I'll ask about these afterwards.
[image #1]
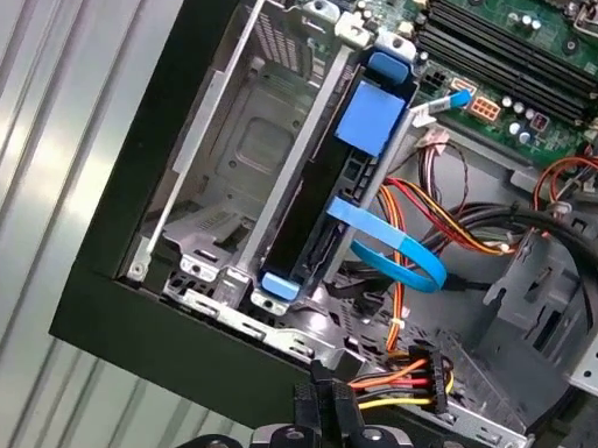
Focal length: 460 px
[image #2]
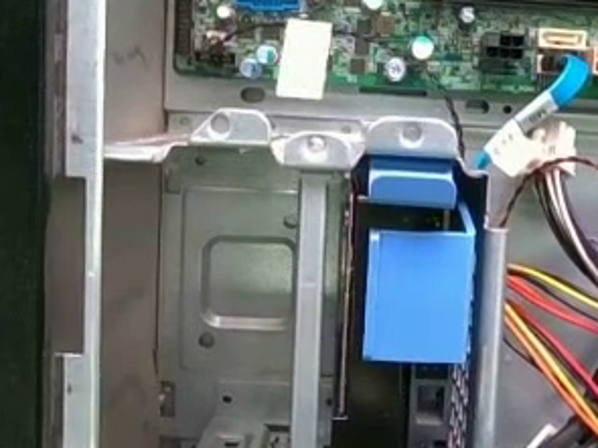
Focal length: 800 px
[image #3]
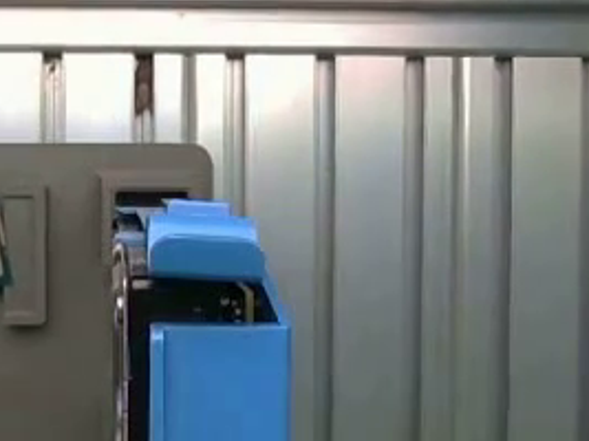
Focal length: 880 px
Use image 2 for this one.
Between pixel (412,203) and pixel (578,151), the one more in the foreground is pixel (412,203).
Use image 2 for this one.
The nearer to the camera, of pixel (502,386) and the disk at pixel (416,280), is the disk at pixel (416,280).
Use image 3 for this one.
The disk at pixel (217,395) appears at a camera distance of 12.0 cm.
